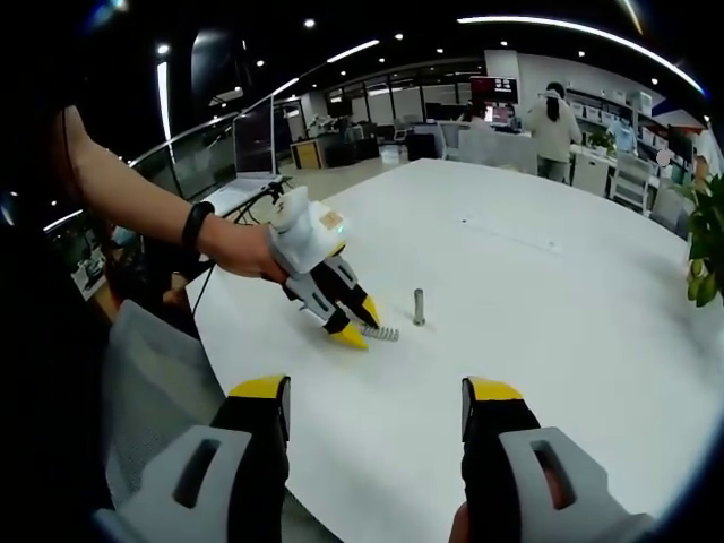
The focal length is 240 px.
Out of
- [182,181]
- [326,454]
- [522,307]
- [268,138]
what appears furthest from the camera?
[182,181]

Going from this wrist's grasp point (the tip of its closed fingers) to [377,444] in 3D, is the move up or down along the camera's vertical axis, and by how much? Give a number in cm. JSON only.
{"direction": "down", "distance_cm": 11.1}

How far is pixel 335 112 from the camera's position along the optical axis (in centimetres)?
437.6

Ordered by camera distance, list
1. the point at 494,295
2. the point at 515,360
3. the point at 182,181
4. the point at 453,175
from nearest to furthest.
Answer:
the point at 515,360
the point at 494,295
the point at 453,175
the point at 182,181

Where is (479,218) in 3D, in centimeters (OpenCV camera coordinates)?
(26.4, -14.2, 53.6)

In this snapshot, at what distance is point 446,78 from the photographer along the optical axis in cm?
410.1

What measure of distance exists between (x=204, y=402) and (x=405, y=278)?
1.279 feet

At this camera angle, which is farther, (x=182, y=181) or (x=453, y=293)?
(x=182, y=181)

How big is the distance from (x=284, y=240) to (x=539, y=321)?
0.342 m

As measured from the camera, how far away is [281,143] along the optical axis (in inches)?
200.86

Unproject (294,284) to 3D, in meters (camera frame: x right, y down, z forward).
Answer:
(-0.082, 0.008, 0.249)

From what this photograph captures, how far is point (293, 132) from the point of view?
521.8 cm

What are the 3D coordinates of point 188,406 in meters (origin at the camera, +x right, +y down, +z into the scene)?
(-0.262, 0.186, 0.229)

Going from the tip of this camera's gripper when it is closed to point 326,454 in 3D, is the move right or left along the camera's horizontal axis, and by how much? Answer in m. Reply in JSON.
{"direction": "left", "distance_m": 0.052}

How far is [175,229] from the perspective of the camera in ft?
0.705

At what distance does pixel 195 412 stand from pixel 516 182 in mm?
1089

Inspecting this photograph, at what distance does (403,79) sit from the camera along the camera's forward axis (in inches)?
173.06

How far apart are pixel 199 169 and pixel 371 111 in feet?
14.779

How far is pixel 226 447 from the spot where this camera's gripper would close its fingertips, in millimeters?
91

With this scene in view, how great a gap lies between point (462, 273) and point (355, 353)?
224 millimetres

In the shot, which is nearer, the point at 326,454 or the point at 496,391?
the point at 496,391

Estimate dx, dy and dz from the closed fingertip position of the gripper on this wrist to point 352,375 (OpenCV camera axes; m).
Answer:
(-0.027, 0.059, 0.151)

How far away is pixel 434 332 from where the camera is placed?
12.13 inches

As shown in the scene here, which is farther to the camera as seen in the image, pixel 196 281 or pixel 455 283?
pixel 196 281

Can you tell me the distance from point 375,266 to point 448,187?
47.4 centimetres

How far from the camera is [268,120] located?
1.617ft

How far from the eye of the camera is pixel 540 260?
14.88 inches
